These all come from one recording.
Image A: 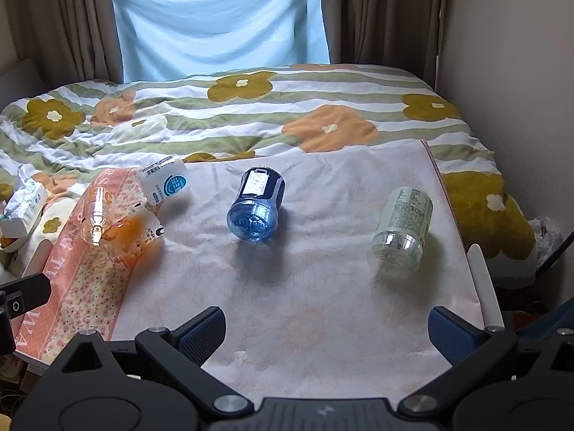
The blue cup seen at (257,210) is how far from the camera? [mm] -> Approximately 383 millimetres
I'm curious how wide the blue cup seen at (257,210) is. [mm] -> Approximately 56 millimetres
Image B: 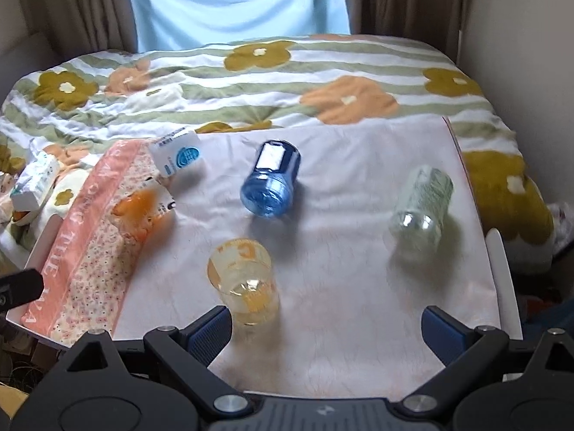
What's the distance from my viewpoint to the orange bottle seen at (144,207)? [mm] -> Approximately 363 millimetres
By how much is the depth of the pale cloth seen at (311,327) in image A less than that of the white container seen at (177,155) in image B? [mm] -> 92 millimetres
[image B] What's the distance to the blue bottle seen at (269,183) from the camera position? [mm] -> Approximately 368 millimetres
